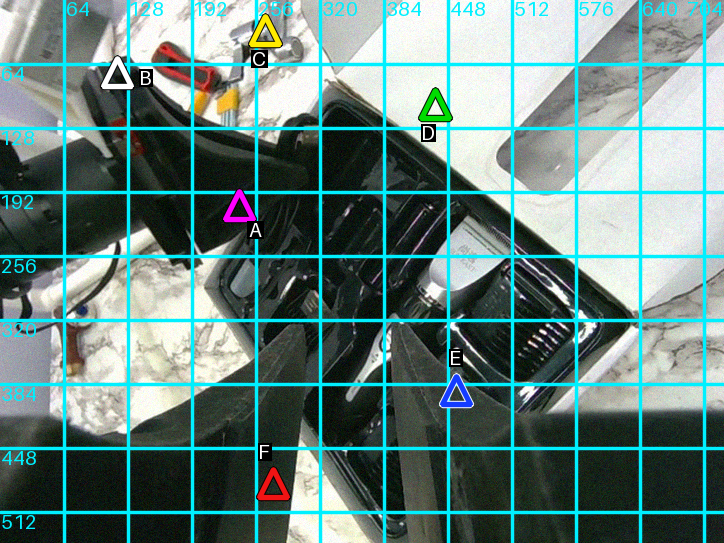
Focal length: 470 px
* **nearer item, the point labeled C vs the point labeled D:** the point labeled D
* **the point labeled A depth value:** 29.2cm
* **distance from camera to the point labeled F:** 8.9cm
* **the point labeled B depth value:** 23.5cm
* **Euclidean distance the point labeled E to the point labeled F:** 3.9cm
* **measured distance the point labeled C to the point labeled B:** 27.0cm
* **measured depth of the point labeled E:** 9.0cm
